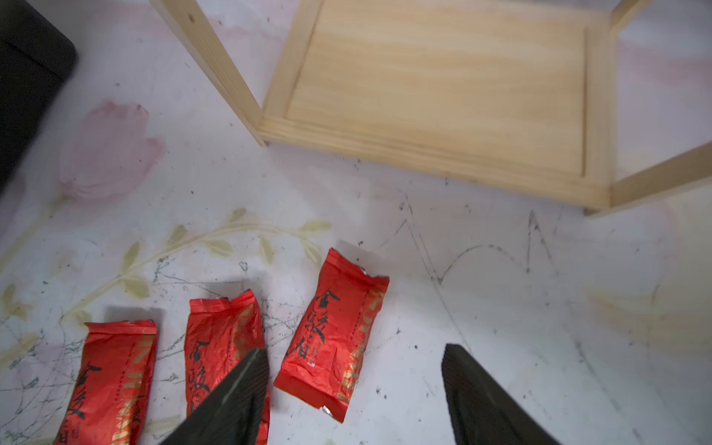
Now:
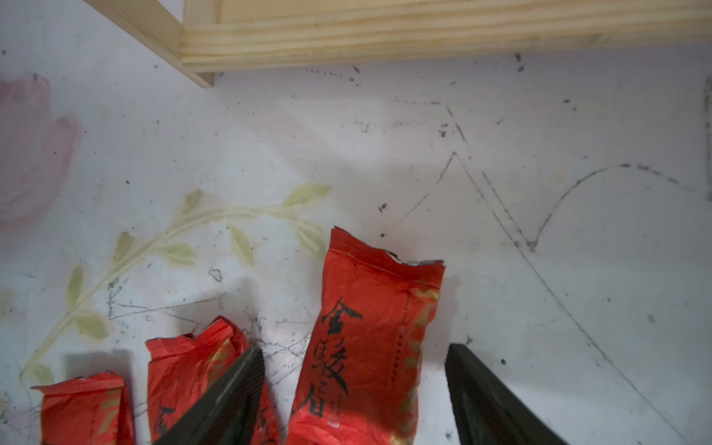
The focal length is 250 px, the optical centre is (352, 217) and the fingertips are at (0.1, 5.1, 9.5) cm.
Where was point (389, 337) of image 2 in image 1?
[353, 313]
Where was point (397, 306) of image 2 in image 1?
[360, 297]
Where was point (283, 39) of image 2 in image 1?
[322, 138]
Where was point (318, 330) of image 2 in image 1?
[312, 305]
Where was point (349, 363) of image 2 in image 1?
[328, 325]
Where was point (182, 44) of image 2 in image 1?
[261, 124]
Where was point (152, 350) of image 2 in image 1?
[192, 307]
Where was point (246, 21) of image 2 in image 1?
[302, 122]
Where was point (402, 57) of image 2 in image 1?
[384, 164]
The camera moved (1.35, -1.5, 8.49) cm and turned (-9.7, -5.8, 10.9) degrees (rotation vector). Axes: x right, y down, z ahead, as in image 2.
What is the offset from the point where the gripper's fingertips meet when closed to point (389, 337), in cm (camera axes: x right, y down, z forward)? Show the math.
In image 1: (353, 313)
Lens distortion: small
Without the rotation = (353, 313) rotated by (9.7, 5.8, -10.9) degrees = (391, 264)
Disparity in y = 264 − 337 = -73 px
Pixels from centre = 264 − 217 = 47 px
Depth = (focal length × move down − pixels from centre × move ahead) / disparity = (250 × (-1.5) − 47 × 8.49) / (-73) = (-375 − 399.03) / (-73) = -774.03 / (-73) = 10.6 cm
Right of the camera ≈ 1.6 cm
Down from the camera ≈ 4.7 cm
From the fingertips = (right, down, depth) − fingertips = (1.6, 4.7, 10.6) − (0.1, 5.1, 9.5) = (1.5, -0.4, 1.1) cm
Would the fingertips close on that exact spot? maybe
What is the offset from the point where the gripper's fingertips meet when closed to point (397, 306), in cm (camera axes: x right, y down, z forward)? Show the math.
In image 1: (360, 297)
Lens distortion: small
Without the rotation = (360, 297) rotated by (9.7, 5.8, -10.9) degrees = (395, 248)
Disparity in y = 248 − 306 = -58 px
Pixels from centre = 248 − 217 = 31 px
Depth = (focal length × move down − pixels from centre × move ahead) / disparity = (250 × (-1.5) − 31 × 8.49) / (-58) = (-375 − 263.19) / (-58) = -638.19 / (-58) = 11.0 cm
Right of the camera ≈ 2.0 cm
Down from the camera ≈ 3.7 cm
From the fingertips = (right, down, depth) − fingertips = (2.0, 3.7, 11.0) − (0.1, 5.1, 9.5) = (1.9, -1.4, 1.5) cm
Would the fingertips close on that exact spot? no
